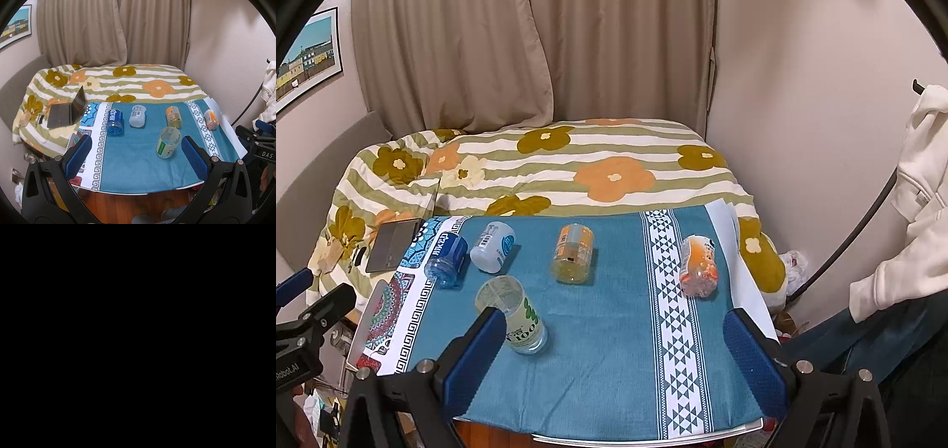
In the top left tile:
Q: closer to camera: the open laptop at 69,112 or the flowered blanket at 120,82?
a. the flowered blanket b. the open laptop
A: b
Q: the point at 198,108 vs the teal patterned cloth at 138,165, which is further away
a. the teal patterned cloth at 138,165 b. the point at 198,108
A: b
Q: camera to the point at 174,34 distance pls
a. 1194 millimetres b. 797 millimetres
A: a
Q: I need to know if the point at 157,148 is closer than 500 millimetres to the camera.
a. Yes b. No
A: a
Q: Tell me the distance between the camera and the point at 174,193.
a. 230 millimetres b. 388 millimetres
A: a
Q: which of the point at 171,33 and the point at 139,177 does the camera see from farther away
a. the point at 171,33 b. the point at 139,177
A: a
